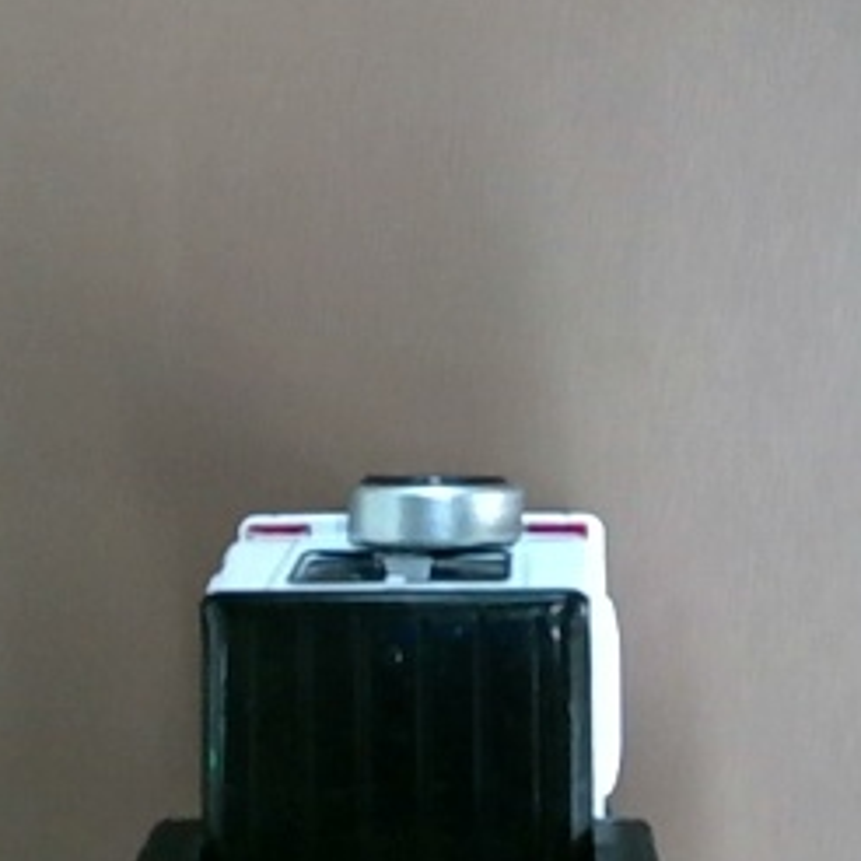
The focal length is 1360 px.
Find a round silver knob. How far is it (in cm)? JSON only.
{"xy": [397, 512], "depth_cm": 15.6}
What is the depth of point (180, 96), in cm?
20.1
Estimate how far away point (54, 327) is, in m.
0.200
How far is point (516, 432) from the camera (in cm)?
19.7
